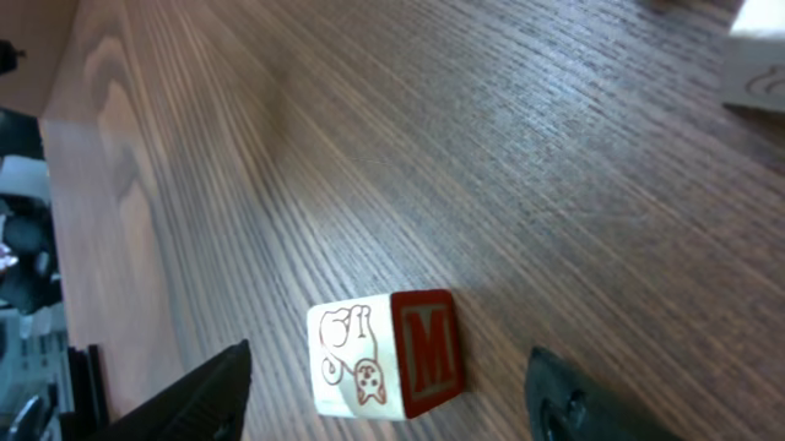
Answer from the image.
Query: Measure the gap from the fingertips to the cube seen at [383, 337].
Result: 0.7 cm
